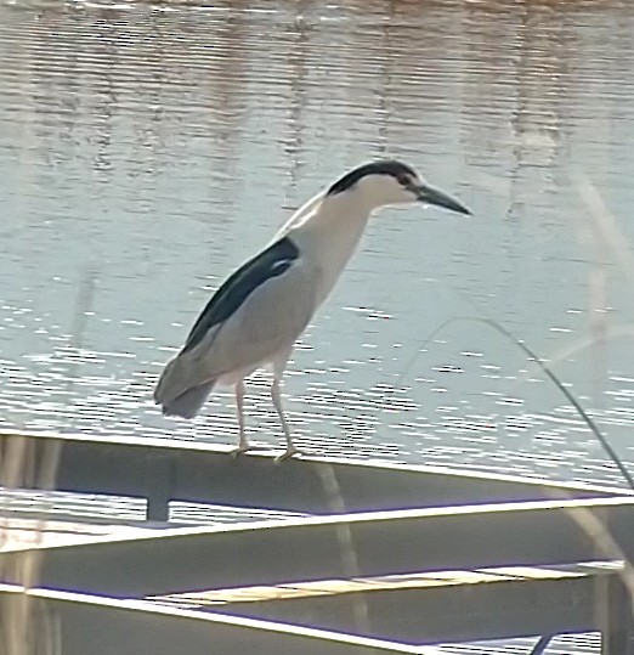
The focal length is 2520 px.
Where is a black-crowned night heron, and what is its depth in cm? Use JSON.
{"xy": [283, 292], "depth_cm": 329.2}
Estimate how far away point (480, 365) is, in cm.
337.3
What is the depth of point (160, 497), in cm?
275.0
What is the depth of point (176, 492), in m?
2.783
